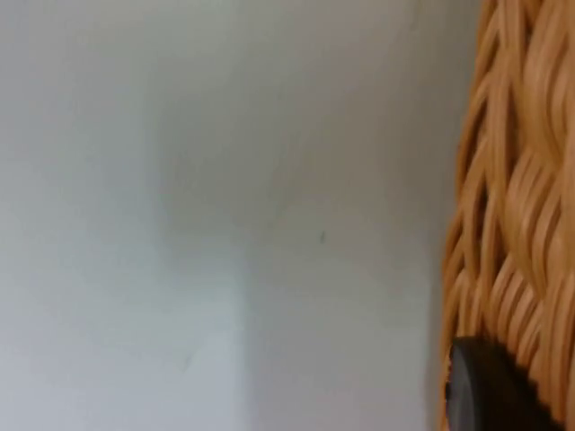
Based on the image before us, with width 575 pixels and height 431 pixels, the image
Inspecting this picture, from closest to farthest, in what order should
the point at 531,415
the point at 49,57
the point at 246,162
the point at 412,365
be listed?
the point at 531,415 < the point at 49,57 < the point at 246,162 < the point at 412,365

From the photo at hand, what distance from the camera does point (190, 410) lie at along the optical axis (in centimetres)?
15.7

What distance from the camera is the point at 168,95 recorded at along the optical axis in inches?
5.07

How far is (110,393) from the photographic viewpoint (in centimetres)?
14.8

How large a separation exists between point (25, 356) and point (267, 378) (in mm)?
64

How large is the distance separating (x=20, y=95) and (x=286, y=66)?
0.060 m

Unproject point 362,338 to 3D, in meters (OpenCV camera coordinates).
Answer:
(0.022, 0.034, 0.167)

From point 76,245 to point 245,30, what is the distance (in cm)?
6.5

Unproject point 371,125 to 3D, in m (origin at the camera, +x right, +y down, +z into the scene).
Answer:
(0.021, -0.027, 0.146)

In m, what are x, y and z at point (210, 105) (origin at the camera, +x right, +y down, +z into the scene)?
(-0.019, -0.029, 0.132)

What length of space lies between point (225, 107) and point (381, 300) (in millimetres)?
74

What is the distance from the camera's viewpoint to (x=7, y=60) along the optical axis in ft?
0.383

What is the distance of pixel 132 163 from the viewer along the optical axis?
131 mm

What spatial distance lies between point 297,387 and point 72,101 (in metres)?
0.100

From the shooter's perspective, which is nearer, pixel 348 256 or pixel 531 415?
pixel 531 415

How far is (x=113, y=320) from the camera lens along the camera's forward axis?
5.58 inches

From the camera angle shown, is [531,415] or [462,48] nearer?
[531,415]

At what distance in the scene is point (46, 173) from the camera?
126 mm

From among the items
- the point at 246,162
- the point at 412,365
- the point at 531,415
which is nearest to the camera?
the point at 531,415

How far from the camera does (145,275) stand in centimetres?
14.0

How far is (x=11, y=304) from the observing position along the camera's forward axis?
0.436 ft

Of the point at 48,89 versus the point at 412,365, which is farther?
the point at 412,365
